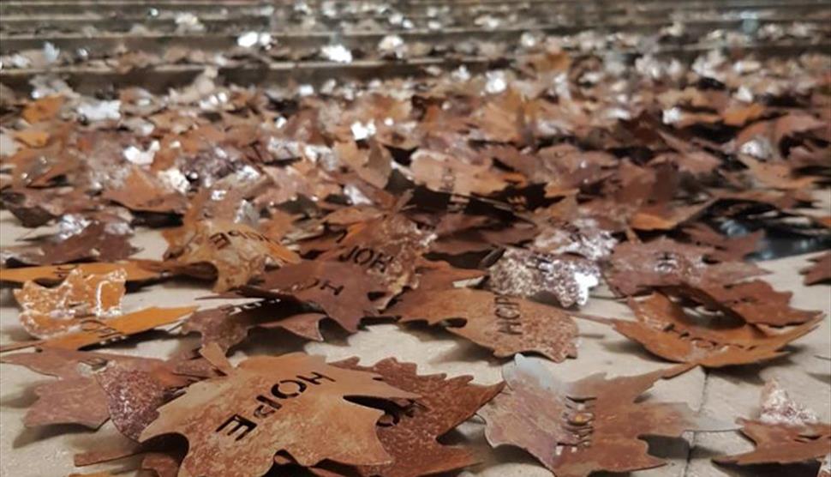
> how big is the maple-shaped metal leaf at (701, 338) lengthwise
14.5 cm.
